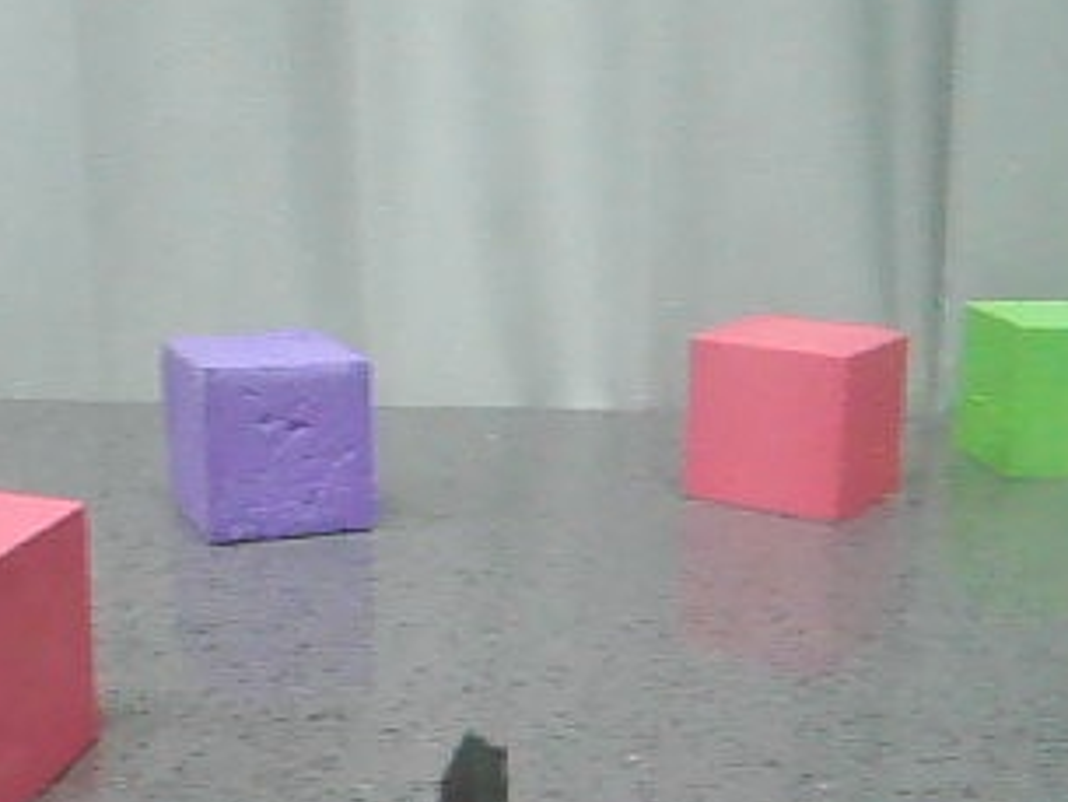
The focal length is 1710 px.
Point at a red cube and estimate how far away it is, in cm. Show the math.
Pixel: (796, 397)
Endpoints: (690, 409), (900, 426)
Span in the image = √((900 - 690)² + (426 - 409)²) = 211 px
Actual span ≈ 7.7 cm
Depth = focal length × actual span / span in the image = 1710 × 7.7 / 211 = 62.4 cm
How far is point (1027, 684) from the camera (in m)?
0.465
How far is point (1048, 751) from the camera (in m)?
0.424
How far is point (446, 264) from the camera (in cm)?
77.1
